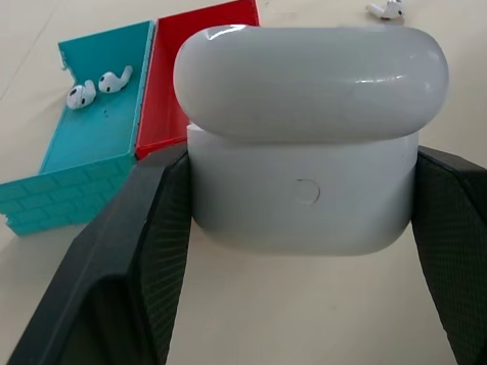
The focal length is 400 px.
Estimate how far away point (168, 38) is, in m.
0.312
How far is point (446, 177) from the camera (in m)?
0.079
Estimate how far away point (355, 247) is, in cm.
8.7
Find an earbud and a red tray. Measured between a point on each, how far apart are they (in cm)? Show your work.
Earbud: pixel (111, 84), depth: about 29.9 cm
Red tray: pixel (163, 127), depth: about 24.1 cm
Offset in the image plane: about 6.3 cm
Depth offset = 29.9 - 24.1 = 5.8 cm
Distance = sqrt(offset in the image plane^2 + depth offset^2) = sqrt(6.3^2 + 5.8^2) = 8.6 cm
